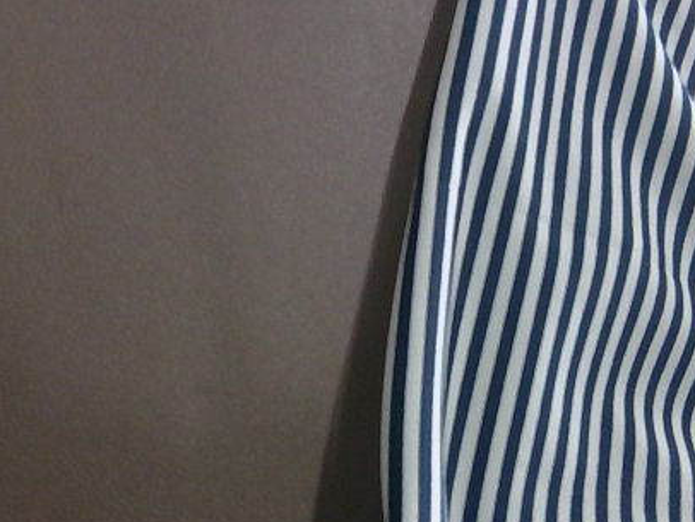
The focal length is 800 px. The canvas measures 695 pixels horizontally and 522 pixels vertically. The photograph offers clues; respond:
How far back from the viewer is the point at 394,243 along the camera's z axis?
0.583ft

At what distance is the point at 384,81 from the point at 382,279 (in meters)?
0.045

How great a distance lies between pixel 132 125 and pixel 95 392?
0.171 ft

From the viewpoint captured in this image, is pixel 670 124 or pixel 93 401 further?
pixel 670 124

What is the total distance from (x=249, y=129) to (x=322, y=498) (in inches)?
3.09

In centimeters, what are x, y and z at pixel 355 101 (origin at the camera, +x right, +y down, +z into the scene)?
(0.2, -3.5, 17.8)

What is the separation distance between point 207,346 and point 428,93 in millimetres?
77

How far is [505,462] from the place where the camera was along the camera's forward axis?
17.6cm

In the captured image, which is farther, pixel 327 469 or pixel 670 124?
pixel 670 124

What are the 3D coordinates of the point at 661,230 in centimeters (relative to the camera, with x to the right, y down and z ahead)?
(8.0, -0.8, 20.1)

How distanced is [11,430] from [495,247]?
10.7 centimetres

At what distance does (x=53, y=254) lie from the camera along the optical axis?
0.151 m

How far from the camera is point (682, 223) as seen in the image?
0.204 meters

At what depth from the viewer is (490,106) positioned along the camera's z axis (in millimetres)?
186

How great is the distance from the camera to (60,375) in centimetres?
14.8

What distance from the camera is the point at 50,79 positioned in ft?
0.506

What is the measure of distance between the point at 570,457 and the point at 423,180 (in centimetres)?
7.3

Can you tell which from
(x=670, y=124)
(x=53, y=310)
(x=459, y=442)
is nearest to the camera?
(x=53, y=310)

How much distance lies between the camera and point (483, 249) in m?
0.182

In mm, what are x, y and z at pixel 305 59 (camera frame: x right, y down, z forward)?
(-9, -44, 175)

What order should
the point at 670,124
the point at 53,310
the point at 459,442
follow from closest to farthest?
the point at 53,310, the point at 459,442, the point at 670,124

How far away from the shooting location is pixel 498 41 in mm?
189

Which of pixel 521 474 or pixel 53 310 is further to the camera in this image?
pixel 521 474
